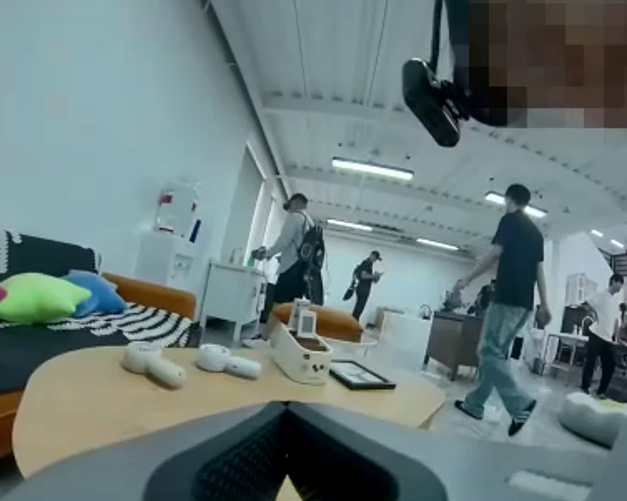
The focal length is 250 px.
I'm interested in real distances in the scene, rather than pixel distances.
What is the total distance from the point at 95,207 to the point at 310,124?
2971mm

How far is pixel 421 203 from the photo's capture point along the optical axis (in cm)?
470.5

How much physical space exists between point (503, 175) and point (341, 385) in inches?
167.85

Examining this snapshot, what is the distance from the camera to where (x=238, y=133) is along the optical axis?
9.191 ft

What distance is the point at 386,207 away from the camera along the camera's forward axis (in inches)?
201.75

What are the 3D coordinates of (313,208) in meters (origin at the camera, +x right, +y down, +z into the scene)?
(0.006, -0.880, 5.296)

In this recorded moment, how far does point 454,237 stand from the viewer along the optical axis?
5.126 metres

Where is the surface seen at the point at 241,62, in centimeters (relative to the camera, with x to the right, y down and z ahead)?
(-64.7, -186.6, 212.8)

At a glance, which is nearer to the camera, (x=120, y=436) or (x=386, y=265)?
(x=120, y=436)

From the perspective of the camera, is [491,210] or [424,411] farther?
[491,210]

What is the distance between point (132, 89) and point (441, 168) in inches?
158.93

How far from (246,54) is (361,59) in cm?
110.9

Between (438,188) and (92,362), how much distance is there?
16.623 ft

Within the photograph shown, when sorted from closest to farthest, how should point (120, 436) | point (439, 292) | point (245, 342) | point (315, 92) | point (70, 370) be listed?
point (120, 436) < point (70, 370) < point (245, 342) < point (315, 92) < point (439, 292)

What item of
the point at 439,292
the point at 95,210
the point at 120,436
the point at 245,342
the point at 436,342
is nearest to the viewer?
the point at 120,436

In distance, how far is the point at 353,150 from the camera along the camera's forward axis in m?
3.849

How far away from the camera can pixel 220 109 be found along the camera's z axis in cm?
223.8

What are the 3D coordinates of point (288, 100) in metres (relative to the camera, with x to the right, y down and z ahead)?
(-0.266, -1.816, 2.830)

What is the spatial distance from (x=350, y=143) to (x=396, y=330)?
131.37 inches

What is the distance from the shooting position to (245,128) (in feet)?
9.678

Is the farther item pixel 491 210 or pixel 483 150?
pixel 491 210

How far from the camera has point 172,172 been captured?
5.578ft

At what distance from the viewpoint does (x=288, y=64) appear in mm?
2349
